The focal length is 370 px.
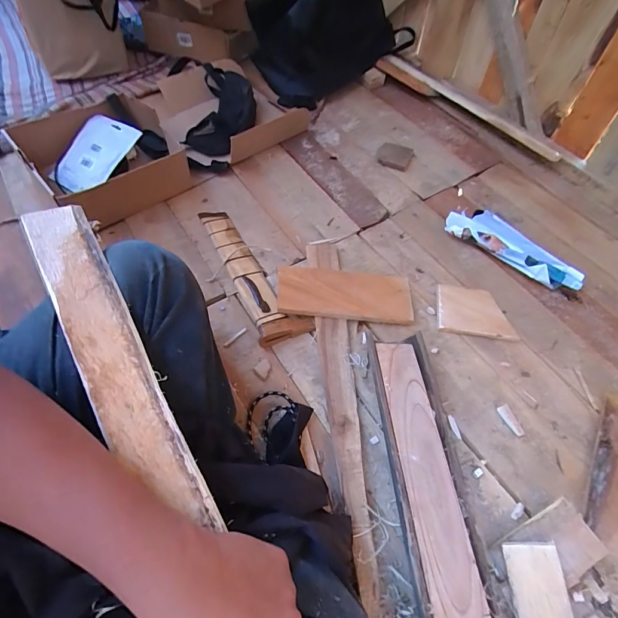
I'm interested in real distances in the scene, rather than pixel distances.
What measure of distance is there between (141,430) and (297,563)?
7.20 inches

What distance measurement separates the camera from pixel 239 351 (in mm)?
625

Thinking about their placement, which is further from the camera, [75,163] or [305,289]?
[75,163]

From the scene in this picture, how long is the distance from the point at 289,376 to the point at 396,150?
64.0 cm

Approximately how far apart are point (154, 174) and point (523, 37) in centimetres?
91.5

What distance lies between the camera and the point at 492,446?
55.1cm

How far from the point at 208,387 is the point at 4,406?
0.584 ft

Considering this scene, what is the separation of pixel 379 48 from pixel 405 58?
0.306 ft

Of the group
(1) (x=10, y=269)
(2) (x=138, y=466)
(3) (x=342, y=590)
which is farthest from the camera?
(1) (x=10, y=269)

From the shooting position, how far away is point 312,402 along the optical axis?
583 mm

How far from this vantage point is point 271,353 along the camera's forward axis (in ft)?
2.04

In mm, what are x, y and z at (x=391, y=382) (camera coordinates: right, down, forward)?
(123, 109, 549)

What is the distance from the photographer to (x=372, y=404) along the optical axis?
1.922 ft

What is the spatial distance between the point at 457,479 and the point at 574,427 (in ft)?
0.80

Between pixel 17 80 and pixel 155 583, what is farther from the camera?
pixel 17 80

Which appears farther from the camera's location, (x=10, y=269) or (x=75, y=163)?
(x=75, y=163)

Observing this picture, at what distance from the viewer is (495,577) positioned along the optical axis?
0.47 m

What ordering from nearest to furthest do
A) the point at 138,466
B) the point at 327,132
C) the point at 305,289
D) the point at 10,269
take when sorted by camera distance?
the point at 138,466
the point at 305,289
the point at 10,269
the point at 327,132

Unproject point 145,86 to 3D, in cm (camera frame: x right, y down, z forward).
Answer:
(-46.5, -63.2, 105.4)

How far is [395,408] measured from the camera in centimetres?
52.6

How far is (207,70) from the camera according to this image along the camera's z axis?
0.96 m

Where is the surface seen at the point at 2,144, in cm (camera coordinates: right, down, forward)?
(-73.3, -39.4, 88.6)

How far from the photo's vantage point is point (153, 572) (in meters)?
0.23
